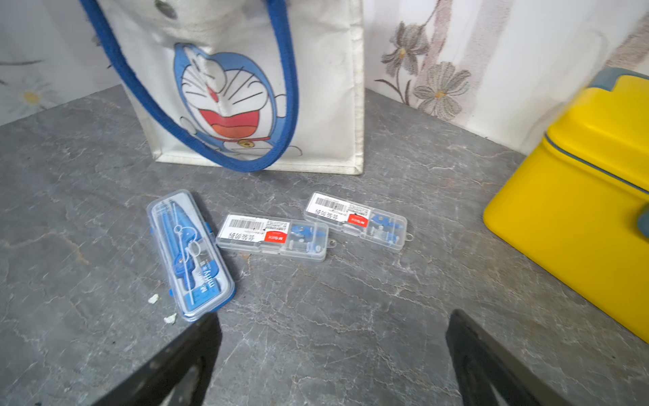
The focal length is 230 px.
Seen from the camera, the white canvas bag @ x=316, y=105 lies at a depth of 26 centimeters.
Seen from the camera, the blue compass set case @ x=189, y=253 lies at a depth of 25 centimeters.
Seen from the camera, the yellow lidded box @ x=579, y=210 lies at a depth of 20 centimeters.
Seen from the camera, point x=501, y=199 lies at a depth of 27 centimeters.
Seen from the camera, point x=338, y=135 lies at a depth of 30 centimeters.
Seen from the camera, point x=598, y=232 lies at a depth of 20 centimeters.
